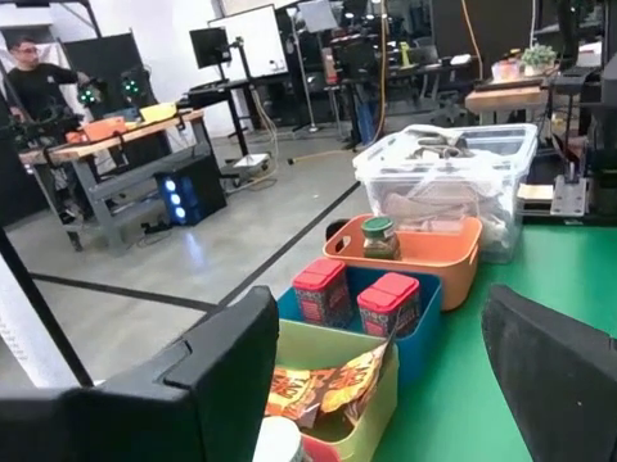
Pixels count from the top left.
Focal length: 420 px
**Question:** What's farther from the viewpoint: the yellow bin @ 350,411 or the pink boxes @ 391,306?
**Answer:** pink boxes

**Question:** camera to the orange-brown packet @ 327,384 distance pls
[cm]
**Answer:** 40.4

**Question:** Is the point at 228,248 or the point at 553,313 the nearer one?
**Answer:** point at 553,313

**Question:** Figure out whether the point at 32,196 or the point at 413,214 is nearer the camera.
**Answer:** point at 413,214

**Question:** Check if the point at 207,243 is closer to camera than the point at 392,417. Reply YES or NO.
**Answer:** NO

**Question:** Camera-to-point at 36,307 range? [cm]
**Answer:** 158.7

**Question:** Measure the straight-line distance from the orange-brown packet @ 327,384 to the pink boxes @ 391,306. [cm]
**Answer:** 10.3

